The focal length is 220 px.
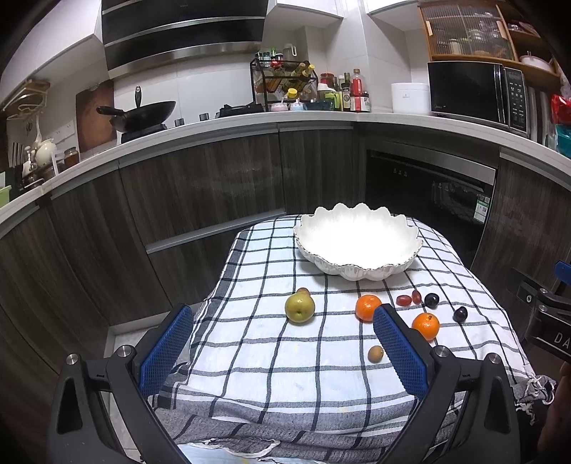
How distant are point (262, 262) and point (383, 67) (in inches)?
46.30

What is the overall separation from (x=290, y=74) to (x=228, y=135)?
0.67 metres

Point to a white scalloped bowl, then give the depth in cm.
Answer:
[357,246], 51.0 cm

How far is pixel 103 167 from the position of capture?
1.738 ft

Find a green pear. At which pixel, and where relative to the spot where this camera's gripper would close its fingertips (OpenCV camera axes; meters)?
(299, 307), offset (0.028, 0.062, 0.191)

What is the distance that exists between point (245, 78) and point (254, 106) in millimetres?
418

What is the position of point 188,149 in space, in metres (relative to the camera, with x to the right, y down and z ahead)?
(-0.314, -0.317, 0.642)

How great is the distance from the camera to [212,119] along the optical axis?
60.9 cm

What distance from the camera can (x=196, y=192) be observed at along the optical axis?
28.43 inches

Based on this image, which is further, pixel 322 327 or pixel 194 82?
pixel 194 82

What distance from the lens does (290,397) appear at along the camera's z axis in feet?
0.74

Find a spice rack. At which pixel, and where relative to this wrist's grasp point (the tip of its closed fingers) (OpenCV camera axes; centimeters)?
(284,78), offset (1.5, -93.3, 81.8)

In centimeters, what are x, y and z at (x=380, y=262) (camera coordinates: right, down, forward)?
(21.7, 4.1, 44.4)

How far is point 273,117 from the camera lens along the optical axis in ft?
2.24

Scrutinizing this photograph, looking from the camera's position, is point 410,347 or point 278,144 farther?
point 278,144

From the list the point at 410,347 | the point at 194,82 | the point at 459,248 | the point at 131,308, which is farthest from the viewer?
the point at 194,82

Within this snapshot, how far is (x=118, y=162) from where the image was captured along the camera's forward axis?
550 mm

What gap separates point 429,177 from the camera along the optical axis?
615 millimetres

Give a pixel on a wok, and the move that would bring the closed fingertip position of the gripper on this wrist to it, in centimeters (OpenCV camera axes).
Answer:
[142, 116], offset (-55.5, -54.5, 50.7)

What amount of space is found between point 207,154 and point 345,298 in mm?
624

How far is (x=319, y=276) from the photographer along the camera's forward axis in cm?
43.8
